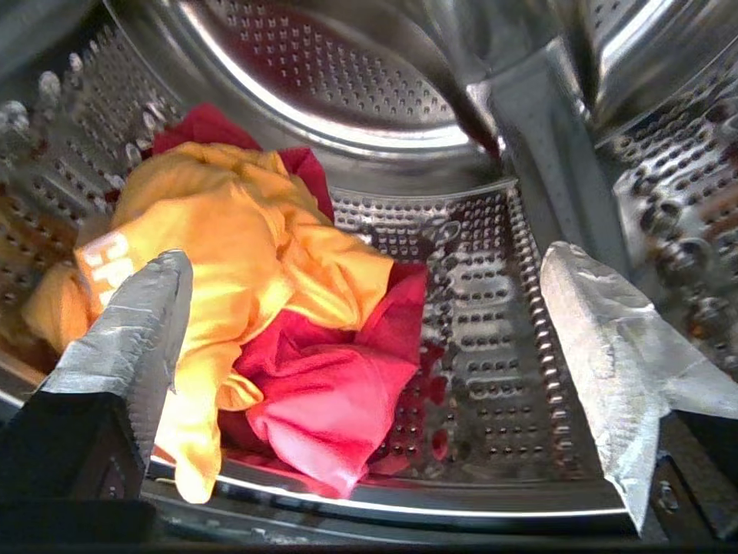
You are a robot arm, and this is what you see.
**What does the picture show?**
A gripper with silvery fingertips reaches into a metal washer or dryer drum holding crumpled yellow-orange and red fabric.

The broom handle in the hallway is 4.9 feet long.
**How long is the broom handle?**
The broom handle is 4.9 feet long.

**Checking: how far is the spot at (515, 25) from my camera right now? [inches] Reply in plain English.**
From the viewpoint of this photo, the spot at (515, 25) is 20.0 inches away.

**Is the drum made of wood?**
No, the drum is shiny metal with holes in it.

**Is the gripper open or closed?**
The gripper is open.

**Out of the spot at (578, 197) and the spot at (182, 446), which one is the farther away? Reply in plain English.**
Given the spot at (578, 197) and the spot at (182, 446), the farther one from the lens is the spot at (578, 197).

**How far apart, point to point, are the spot at (204, 455) and the spot at (578, 197)? [inches] Reply in plain English.**
The straight-line distance between the spot at (204, 455) and the spot at (578, 197) is 16.0 inches.

**Depth reading at the crumpled yellow-orange garment @ (233, 254)? [inches] Reply in plain English.**
The crumpled yellow-orange garment @ (233, 254) has a depth from the camera of 10.9 inches.

